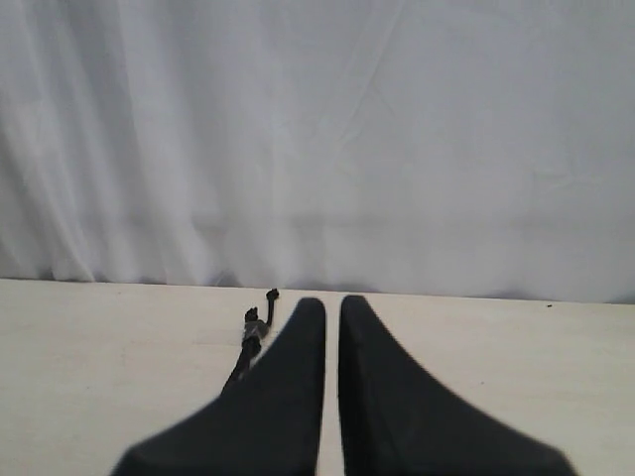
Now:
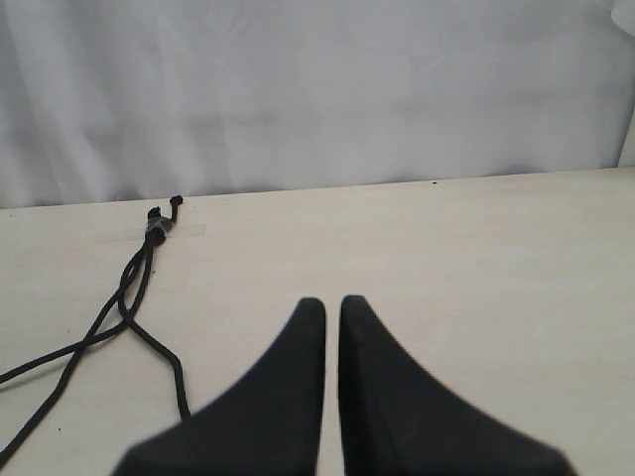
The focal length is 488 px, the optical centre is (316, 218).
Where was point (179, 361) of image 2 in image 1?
out of view
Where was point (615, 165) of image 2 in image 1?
out of view
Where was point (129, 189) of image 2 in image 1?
[228, 276]
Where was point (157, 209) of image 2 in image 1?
[254, 310]
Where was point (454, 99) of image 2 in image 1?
[582, 220]
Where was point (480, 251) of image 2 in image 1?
[610, 424]
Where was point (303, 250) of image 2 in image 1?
hidden
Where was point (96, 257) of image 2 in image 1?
[194, 363]
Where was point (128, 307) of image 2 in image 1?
hidden
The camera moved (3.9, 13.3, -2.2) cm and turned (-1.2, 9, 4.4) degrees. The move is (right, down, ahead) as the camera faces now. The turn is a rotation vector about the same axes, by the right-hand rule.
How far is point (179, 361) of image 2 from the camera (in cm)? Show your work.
In image 1: out of view, so can't triangulate
Depth ≈ 41.8 cm
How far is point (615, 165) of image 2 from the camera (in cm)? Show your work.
In image 1: out of view, so can't triangulate
Depth ≈ 72.8 cm
